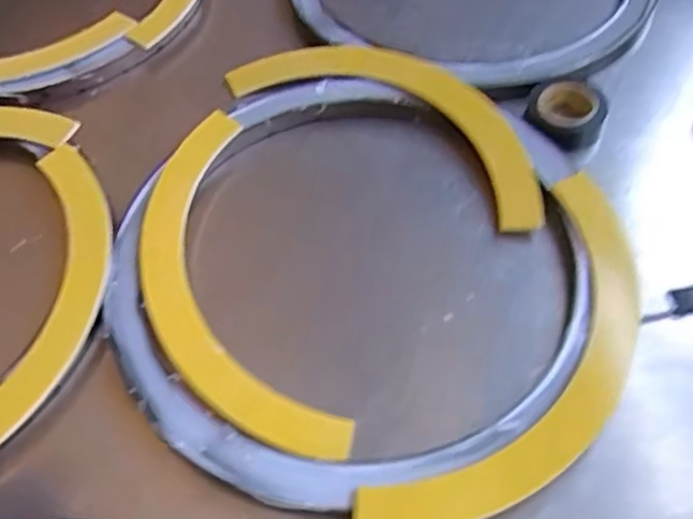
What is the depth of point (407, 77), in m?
0.56
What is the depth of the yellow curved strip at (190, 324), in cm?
47.7
